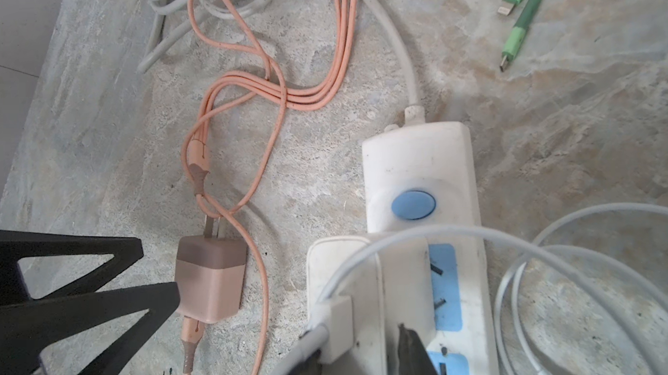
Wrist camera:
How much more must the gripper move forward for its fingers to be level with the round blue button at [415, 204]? 6.5 centimetres
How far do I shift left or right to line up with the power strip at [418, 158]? Right by 2.9 centimetres
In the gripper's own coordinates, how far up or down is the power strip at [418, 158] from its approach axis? Up by 2.0 centimetres
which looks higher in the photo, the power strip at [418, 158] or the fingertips The power strip at [418, 158]
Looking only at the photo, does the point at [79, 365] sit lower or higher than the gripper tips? Lower
